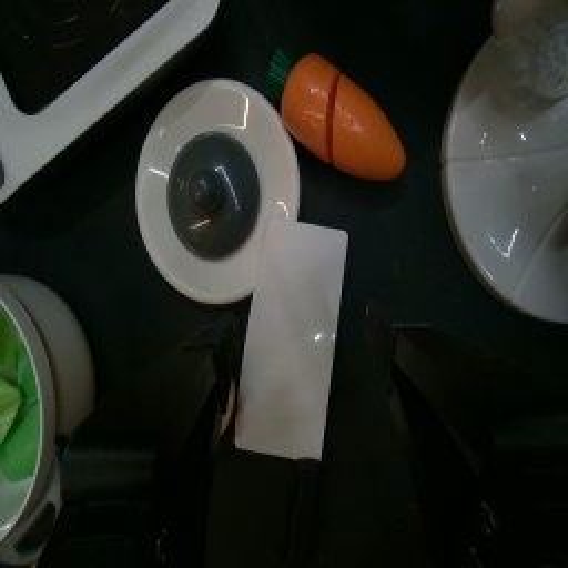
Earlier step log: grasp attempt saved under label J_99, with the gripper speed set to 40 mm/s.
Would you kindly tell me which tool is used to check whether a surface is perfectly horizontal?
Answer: A spirit level
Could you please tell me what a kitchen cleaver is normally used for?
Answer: Chopping food
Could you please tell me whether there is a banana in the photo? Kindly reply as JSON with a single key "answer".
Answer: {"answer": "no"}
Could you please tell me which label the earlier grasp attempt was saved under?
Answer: J_99
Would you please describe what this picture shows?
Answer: A gripper's dark jaws reach over a black surface holding a toy carrot, a flat white blade-like piece with a dark handle, a round white and grey lid-like item, and a pale container with green pieces inside.
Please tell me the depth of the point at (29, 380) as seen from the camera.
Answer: 23.2 cm
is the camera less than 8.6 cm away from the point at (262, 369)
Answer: no
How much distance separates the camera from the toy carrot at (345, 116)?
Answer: 18.6 cm
